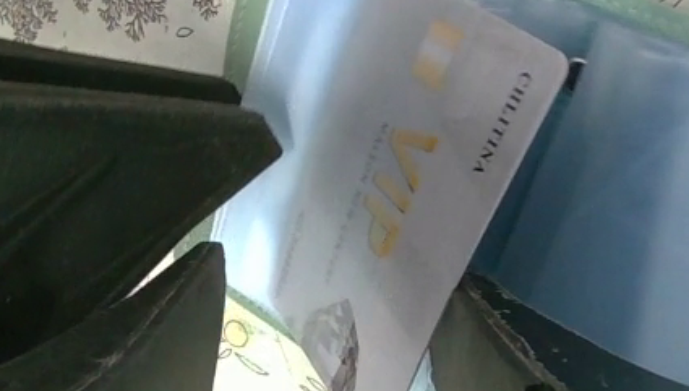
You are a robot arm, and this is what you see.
The depth of the point at (433, 119) is thirteen centimetres.
Measured from the camera, the point at (633, 83) is thirteen centimetres away.
The camera's distance to the point at (203, 289) comes out to thirteen centimetres.
The point at (587, 296) and the point at (172, 338) sit about eight centimetres from each other.
From where the picture was taken, the point at (587, 296) is about fourteen centimetres away.
The picture puts the point at (547, 227) at a depth of fourteen centimetres.
The camera sees the point at (363, 153) at a depth of fourteen centimetres.
The point at (172, 338) appears at a camera distance of ten centimetres.
